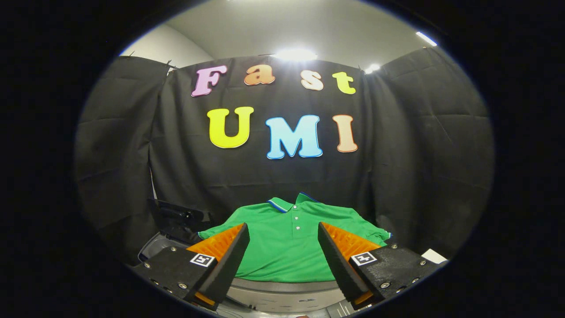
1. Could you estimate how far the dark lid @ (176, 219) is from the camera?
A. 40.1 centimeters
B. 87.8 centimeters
A
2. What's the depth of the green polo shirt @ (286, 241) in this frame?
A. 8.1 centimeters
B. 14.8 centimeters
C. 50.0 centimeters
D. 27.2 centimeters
D
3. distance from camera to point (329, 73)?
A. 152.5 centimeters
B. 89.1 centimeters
B
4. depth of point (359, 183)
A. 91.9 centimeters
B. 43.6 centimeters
A
